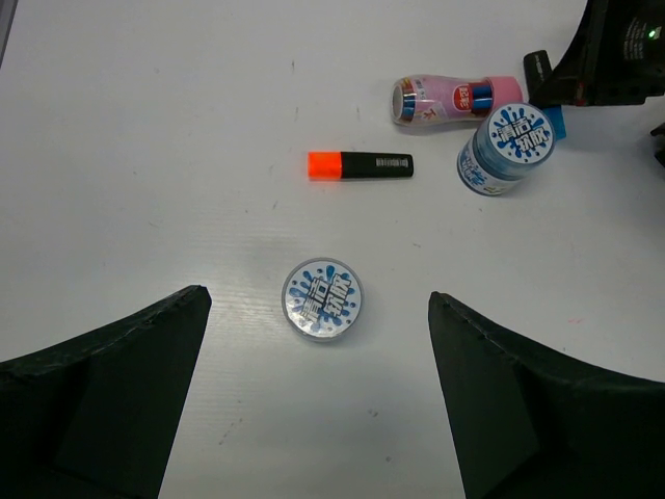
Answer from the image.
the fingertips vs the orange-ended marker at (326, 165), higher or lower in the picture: Lower.
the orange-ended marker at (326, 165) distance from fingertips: 26 cm.
